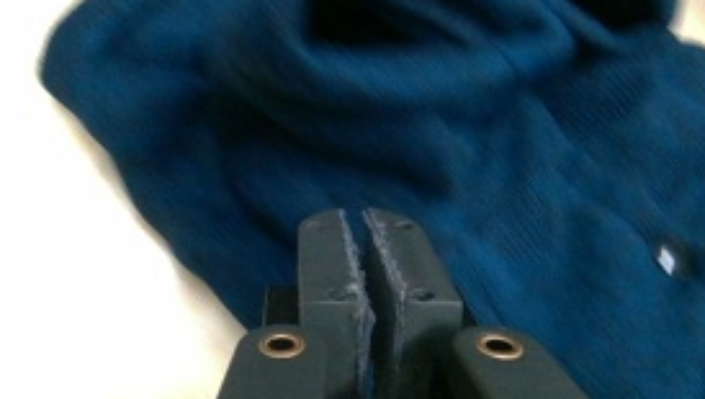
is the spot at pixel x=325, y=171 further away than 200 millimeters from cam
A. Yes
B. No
B

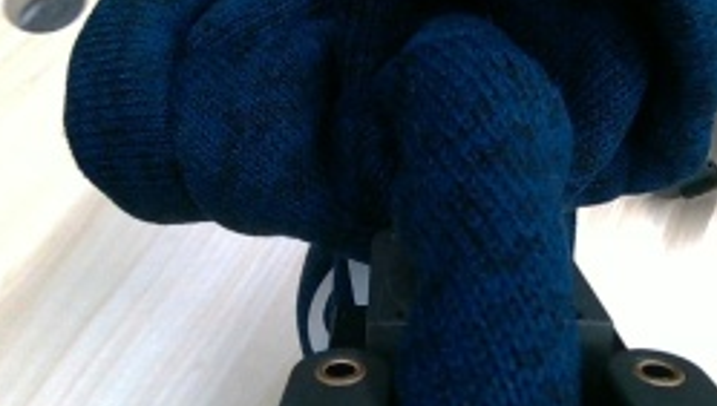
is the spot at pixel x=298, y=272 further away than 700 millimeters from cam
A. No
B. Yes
A

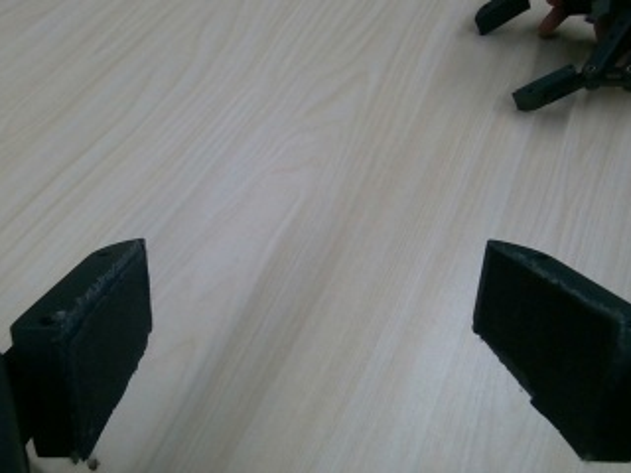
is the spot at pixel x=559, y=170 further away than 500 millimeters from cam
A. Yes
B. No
B

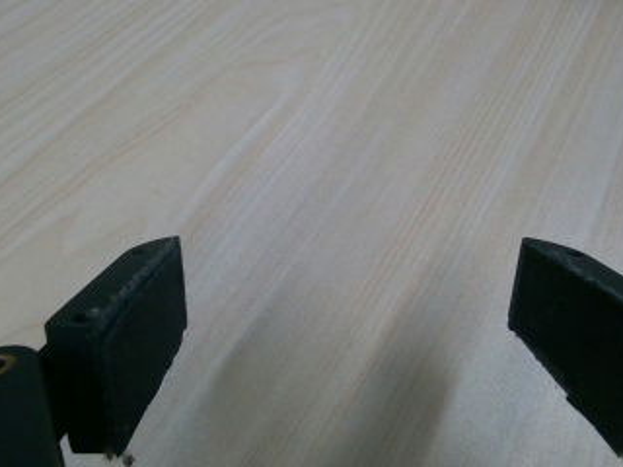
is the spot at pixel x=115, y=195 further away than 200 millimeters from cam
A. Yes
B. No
B

